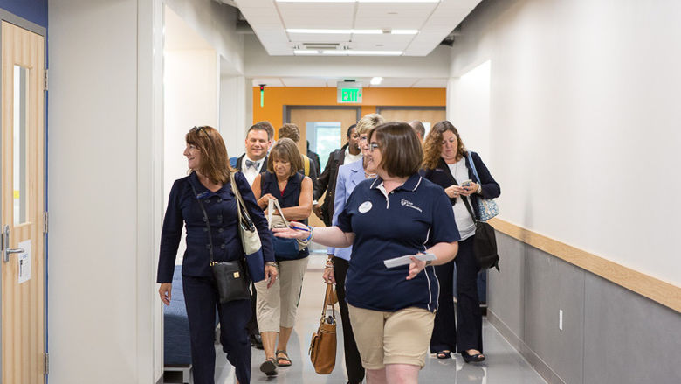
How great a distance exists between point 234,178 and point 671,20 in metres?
2.31

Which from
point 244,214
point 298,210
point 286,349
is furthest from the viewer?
point 286,349

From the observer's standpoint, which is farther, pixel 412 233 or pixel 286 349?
pixel 286 349

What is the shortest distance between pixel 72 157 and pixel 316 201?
1800mm

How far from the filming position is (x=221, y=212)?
3.68m

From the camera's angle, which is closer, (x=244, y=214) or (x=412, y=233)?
(x=412, y=233)

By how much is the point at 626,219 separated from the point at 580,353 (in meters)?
1.07

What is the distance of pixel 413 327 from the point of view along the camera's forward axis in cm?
298

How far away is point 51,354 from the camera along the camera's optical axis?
4.43m

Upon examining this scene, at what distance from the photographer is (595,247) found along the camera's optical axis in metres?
4.15

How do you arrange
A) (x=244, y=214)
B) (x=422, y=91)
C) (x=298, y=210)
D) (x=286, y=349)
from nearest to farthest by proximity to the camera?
(x=244, y=214) < (x=298, y=210) < (x=286, y=349) < (x=422, y=91)

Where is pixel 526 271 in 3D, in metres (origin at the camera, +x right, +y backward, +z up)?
(1.51, -5.67, -0.64)

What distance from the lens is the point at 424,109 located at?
14414 millimetres

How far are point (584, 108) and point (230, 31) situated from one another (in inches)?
219

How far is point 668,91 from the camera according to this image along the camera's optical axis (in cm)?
324

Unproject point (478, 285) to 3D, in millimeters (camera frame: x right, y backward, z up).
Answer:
(1421, -7176, -959)

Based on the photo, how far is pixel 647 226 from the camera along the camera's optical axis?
345 centimetres

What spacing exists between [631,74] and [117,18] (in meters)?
3.05

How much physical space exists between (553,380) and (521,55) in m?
2.77

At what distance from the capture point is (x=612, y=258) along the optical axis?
3.88 meters

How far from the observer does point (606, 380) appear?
3920 millimetres

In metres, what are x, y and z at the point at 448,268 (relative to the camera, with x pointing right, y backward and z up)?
(0.83, -5.35, -0.59)

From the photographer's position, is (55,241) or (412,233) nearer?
(412,233)
